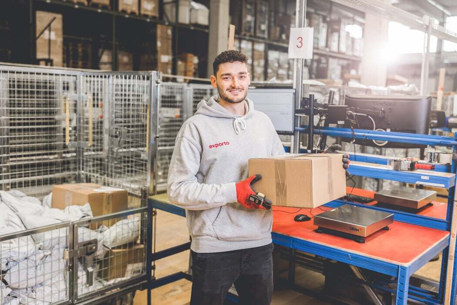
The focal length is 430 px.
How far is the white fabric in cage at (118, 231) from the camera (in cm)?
278.5
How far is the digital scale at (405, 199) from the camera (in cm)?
259.4
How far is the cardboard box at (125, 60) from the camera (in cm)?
632.0
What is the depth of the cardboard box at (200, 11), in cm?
678.5
